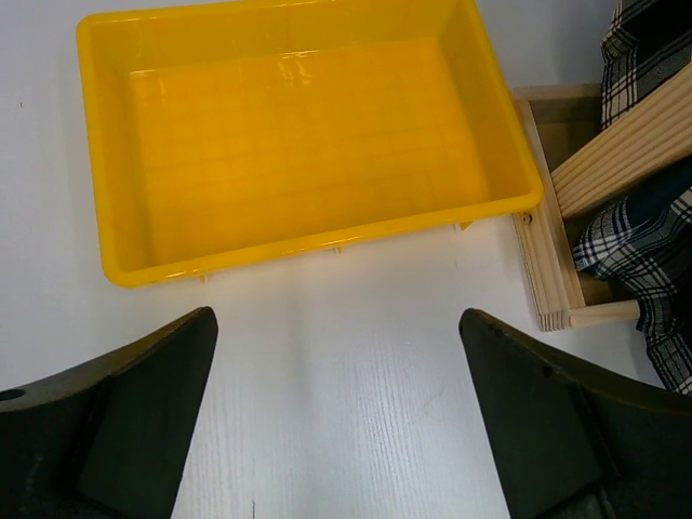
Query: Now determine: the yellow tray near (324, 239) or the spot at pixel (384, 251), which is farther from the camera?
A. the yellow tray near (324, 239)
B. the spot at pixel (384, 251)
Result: B
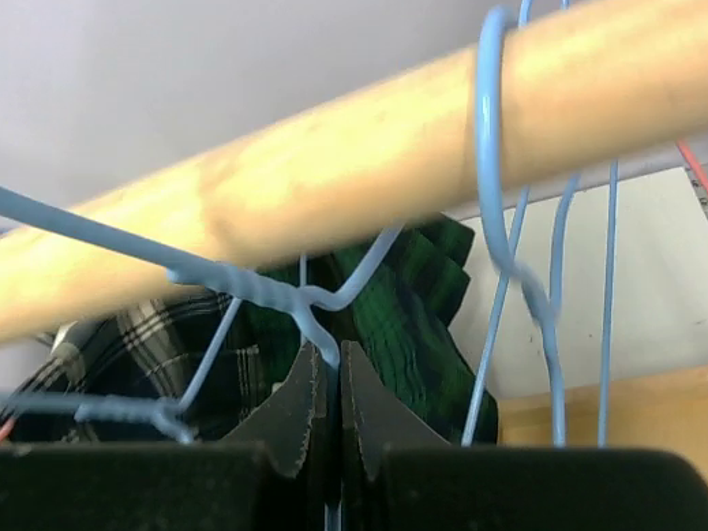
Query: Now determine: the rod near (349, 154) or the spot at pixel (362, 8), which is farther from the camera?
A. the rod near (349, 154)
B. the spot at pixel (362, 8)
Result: B
